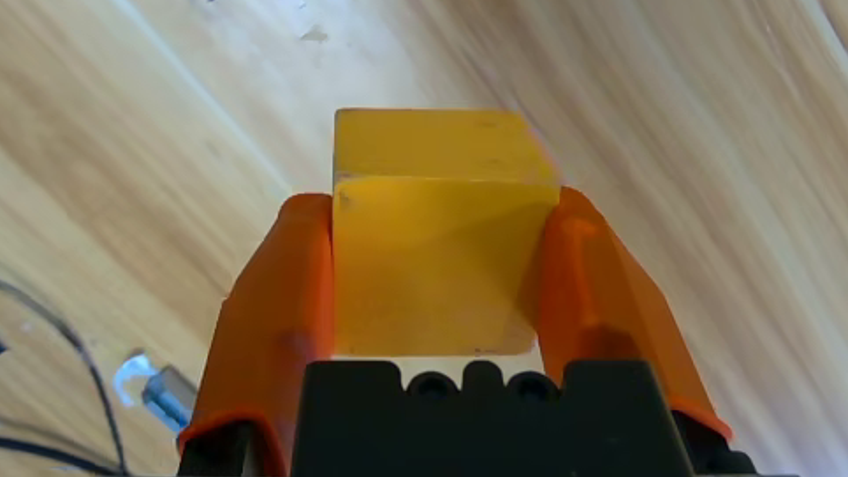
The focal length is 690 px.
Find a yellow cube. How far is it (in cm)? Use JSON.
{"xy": [445, 192], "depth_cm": 12.5}
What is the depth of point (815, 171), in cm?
29.0
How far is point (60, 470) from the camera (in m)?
0.379
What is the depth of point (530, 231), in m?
0.130
